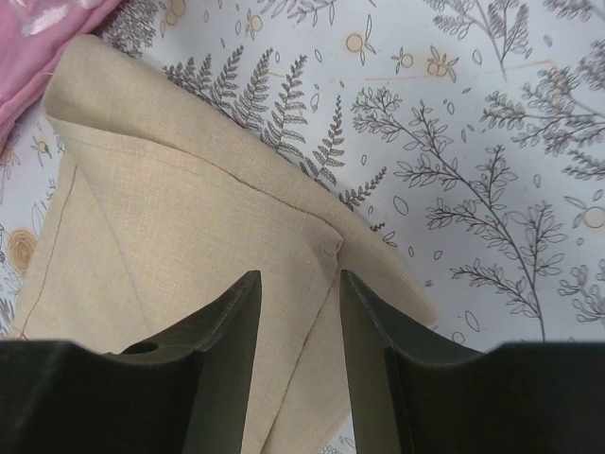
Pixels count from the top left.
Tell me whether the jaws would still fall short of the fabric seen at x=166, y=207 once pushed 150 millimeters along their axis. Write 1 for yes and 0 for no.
0

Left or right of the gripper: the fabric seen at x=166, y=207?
Left.

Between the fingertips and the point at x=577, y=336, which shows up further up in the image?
The fingertips.

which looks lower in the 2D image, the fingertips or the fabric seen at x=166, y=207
The fingertips.

